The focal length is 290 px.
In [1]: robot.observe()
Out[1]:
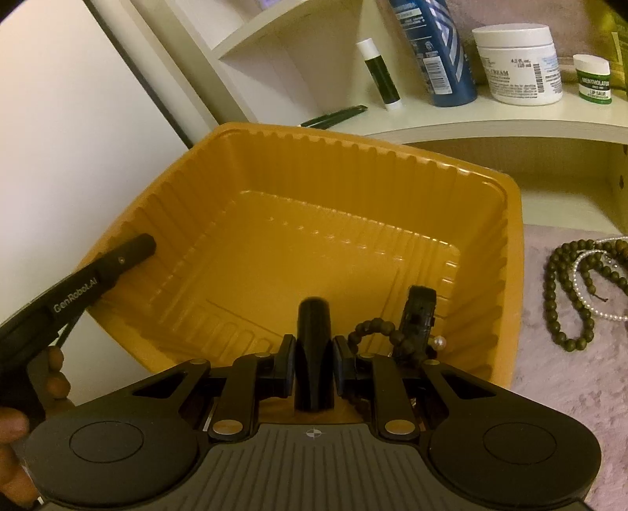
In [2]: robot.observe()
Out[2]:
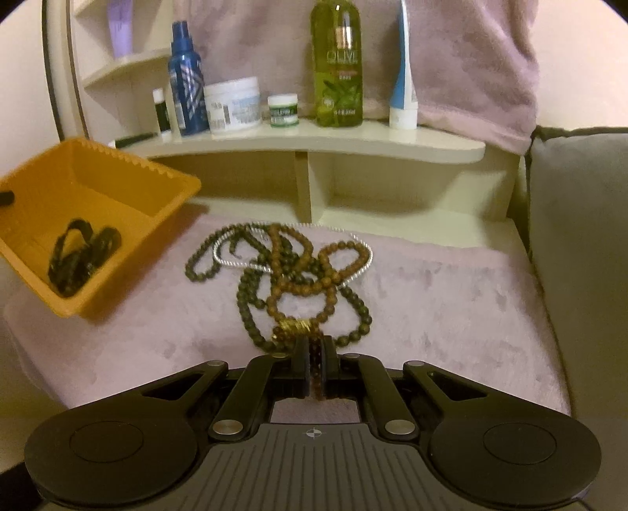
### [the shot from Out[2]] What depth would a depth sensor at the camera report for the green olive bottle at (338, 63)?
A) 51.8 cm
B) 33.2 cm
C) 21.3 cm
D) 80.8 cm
C)

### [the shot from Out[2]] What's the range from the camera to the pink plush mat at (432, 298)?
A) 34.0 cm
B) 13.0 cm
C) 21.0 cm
C)

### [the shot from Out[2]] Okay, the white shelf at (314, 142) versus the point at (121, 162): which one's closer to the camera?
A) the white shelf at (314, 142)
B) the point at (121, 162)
A)

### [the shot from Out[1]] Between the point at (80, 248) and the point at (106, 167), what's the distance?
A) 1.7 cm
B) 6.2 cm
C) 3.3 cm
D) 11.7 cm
D)

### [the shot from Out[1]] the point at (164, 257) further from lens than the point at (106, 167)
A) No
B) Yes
A)

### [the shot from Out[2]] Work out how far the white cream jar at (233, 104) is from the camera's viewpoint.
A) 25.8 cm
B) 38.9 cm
A)

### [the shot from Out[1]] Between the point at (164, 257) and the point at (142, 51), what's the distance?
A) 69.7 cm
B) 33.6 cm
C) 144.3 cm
B)

